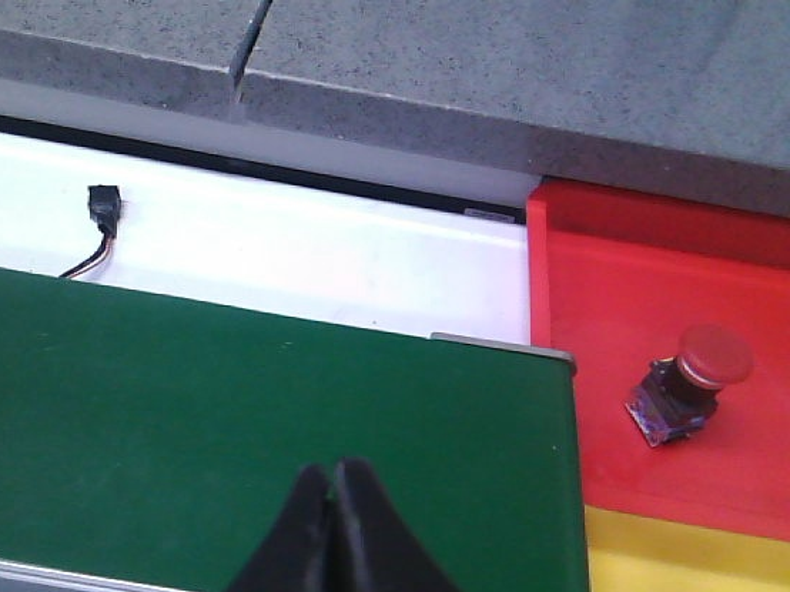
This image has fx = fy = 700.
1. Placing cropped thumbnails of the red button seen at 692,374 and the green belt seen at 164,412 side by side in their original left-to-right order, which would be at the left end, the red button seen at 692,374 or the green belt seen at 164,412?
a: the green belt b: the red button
a
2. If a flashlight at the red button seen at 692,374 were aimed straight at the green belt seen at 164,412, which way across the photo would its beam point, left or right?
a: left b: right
a
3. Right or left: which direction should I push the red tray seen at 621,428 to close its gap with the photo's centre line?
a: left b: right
a
